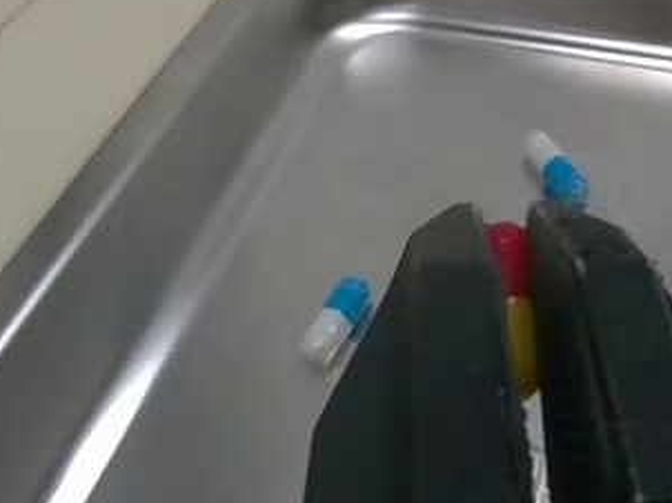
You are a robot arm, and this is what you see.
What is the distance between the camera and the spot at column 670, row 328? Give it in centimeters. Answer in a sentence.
I'd say 7.0 centimetres.
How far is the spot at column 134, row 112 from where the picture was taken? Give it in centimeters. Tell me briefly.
Around 20.5 centimetres.
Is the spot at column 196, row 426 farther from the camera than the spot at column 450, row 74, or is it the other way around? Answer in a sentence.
The spot at column 450, row 74 lies farther out.
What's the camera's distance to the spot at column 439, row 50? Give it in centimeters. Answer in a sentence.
It's roughly 24.1 centimetres from the lens.
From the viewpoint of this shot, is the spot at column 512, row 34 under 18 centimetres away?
No.
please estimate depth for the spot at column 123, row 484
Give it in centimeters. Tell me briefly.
About 17.2 centimetres.
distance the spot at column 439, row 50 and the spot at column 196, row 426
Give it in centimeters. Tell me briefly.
roughly 12.3 centimetres
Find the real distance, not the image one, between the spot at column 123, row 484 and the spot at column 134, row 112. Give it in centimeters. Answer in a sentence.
I get 8.2 centimetres.
